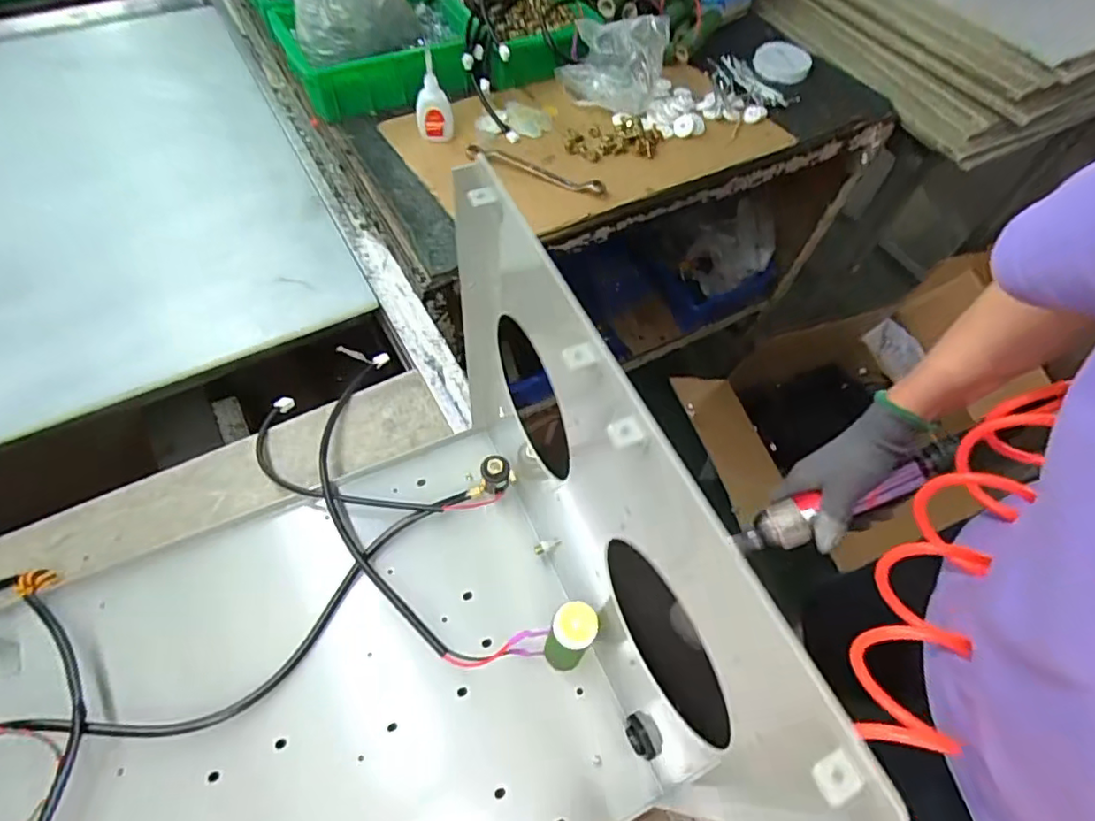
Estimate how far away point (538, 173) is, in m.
0.732
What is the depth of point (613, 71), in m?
0.778
